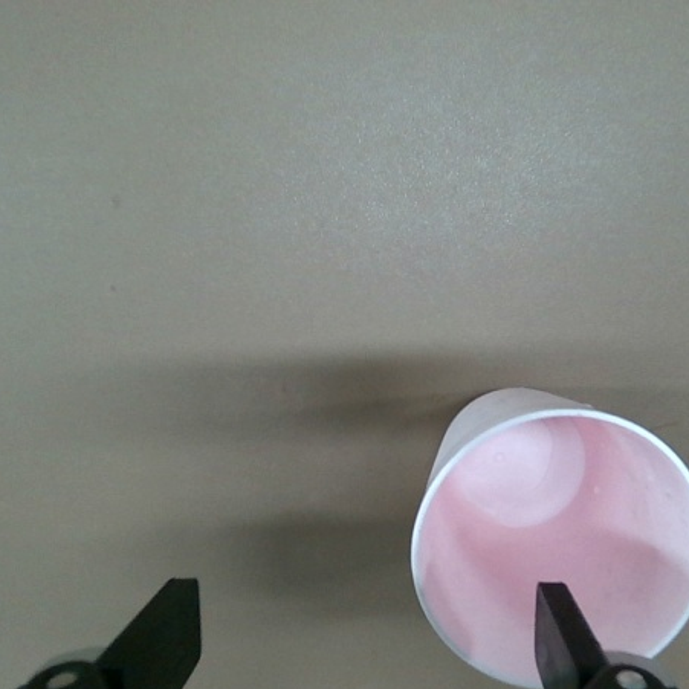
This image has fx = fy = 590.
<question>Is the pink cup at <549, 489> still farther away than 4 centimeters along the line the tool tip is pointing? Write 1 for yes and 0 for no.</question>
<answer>1</answer>
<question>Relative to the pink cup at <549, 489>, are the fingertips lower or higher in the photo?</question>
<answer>Lower.</answer>
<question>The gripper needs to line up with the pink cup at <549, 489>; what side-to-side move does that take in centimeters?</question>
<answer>Right: 6.5 centimeters.</answer>
